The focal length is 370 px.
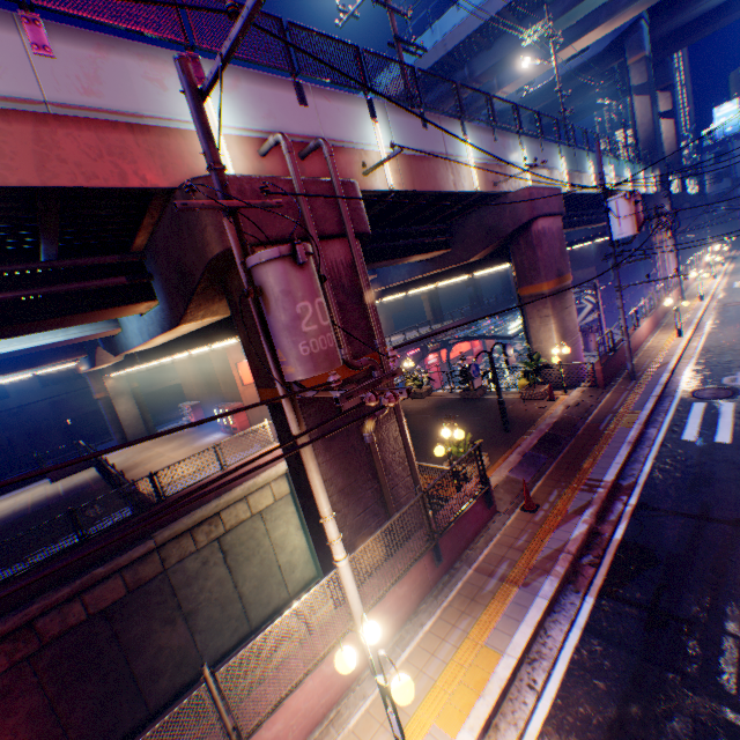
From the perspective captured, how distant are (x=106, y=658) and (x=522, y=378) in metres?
19.2

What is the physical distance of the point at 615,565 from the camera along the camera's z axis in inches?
301

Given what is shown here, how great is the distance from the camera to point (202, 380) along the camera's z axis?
95.7ft

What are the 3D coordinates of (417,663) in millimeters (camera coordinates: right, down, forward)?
(851, 5196, 6559)

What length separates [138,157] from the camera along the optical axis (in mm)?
6637

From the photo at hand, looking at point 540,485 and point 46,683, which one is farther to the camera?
point 46,683

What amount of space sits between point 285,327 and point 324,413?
13.0 ft

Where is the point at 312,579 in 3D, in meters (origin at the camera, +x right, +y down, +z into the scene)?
(-2.81, 10.31, 18.17)

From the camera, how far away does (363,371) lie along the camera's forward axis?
354 inches

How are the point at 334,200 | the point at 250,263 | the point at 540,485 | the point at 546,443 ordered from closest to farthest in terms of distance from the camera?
1. the point at 250,263
2. the point at 334,200
3. the point at 540,485
4. the point at 546,443

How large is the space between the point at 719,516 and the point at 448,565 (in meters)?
6.08

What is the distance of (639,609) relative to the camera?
21.8 ft

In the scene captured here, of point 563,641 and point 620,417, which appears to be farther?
point 620,417

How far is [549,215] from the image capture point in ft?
55.8

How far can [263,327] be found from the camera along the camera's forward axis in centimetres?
528

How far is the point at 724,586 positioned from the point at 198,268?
451 inches

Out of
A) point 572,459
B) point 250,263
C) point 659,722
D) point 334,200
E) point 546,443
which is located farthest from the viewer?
point 546,443

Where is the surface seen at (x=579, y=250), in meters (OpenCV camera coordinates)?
(29.42, -16.78, 51.88)

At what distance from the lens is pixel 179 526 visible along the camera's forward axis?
1416 centimetres

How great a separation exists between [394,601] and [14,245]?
35.0 feet

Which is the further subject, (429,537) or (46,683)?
(46,683)

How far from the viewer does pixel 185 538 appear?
14.4 m

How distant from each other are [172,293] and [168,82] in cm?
415
